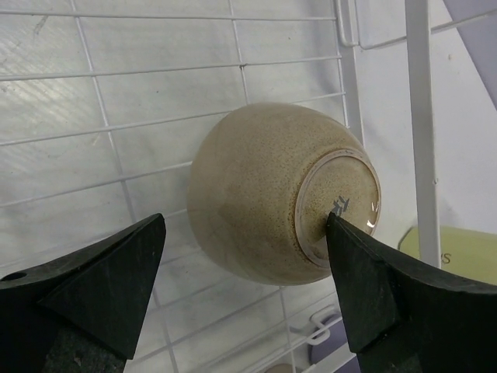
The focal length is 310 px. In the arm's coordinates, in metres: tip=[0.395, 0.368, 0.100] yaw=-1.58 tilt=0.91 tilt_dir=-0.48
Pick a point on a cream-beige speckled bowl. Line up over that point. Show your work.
Cream-beige speckled bowl: at (276, 166)
Where the gripper would land: (243, 222)
Gap right in the image ≈ 0.011 m
Gap up in the image ≈ 0.028 m
Image right, in the arm's axes = (cos(yaw), sin(yaw)) = (cos(-1.58), sin(-1.58)) = (-0.009, -1.000)
Image up, in the arm's axes = (-sin(yaw), cos(yaw)) = (1.000, -0.009)
Move = gap right × image right + gap up × image up = 0.011 × (-0.009, -1.000) + 0.028 × (1.000, -0.009) = (0.028, -0.011) m
New position = tip + move = (0.395, 0.368) + (0.028, -0.011) = (0.423, 0.357) m
Length of the move = √(0.028² + (-0.011)²) = 0.030 m
Already lined up (within 0.02 m)? 0.030 ≥ 0.02, so no
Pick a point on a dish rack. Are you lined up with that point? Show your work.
Dish rack: at (116, 85)
Where the gripper would land: (243, 222)
Gap right in the image ≈ -0.048 m
Gap up in the image ≈ 0.077 m
Image right, in the arm's axes = (cos(yaw), sin(yaw)) = (cos(-1.58), sin(-1.58)) = (-0.009, -1.000)
Image up, in the arm's axes = (-sin(yaw), cos(yaw)) = (1.000, -0.009)
Move = gap right × image right + gap up × image up = -0.048 × (-0.009, -1.000) + 0.077 × (1.000, -0.009) = (0.077, 0.047) m
New position = tip + move = (0.395, 0.368) + (0.077, 0.047) = (0.472, 0.415) m
Length of the move = √(0.077² + 0.047²) = 0.090 m
Lined up (within 0.02 m)? 0.090 ≥ 0.02, so no
